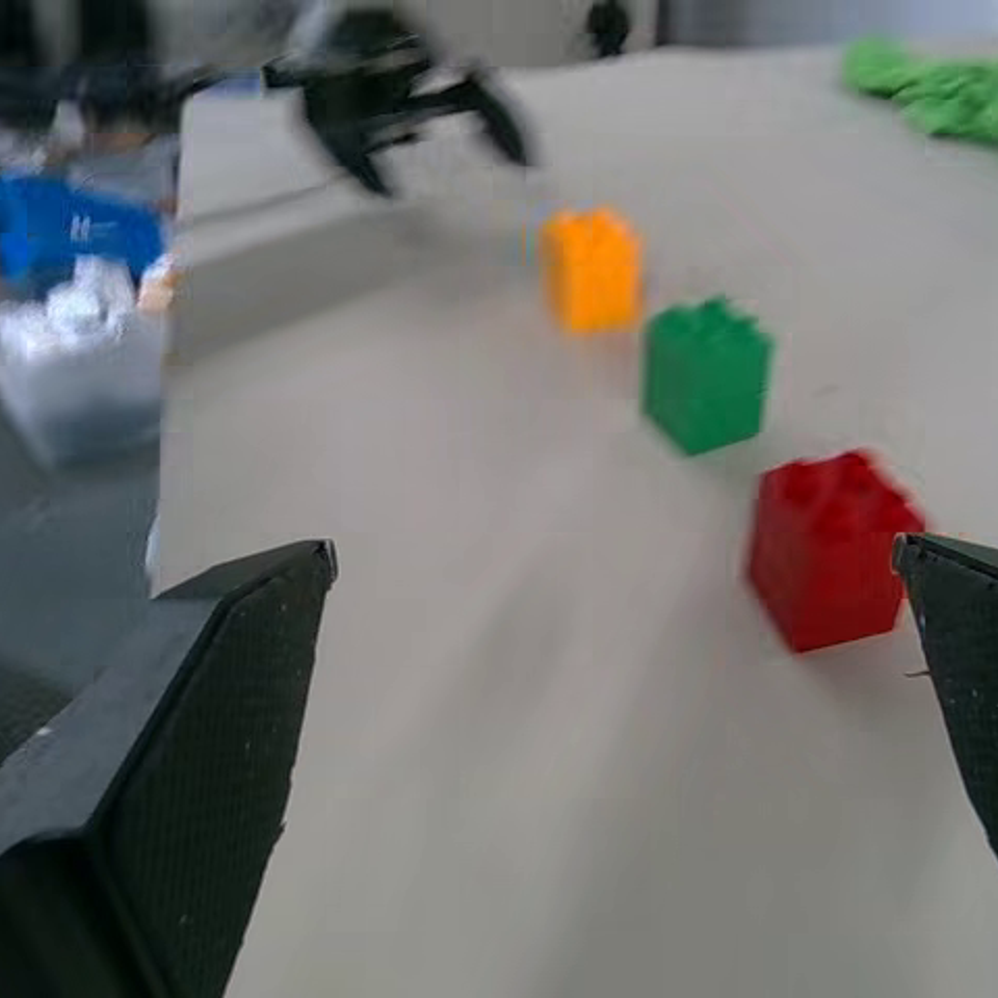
**Question:** For a two-finger grasp, how wide is the red cube? Use a full sentence.
**Answer:** The real-world width of the red cube is close to 1.9in.

**Question:** Estimate the distance between the camera and the red cube. Use a full sentence.
**Answer:** From the lens, the red cube is about 7.7in away.

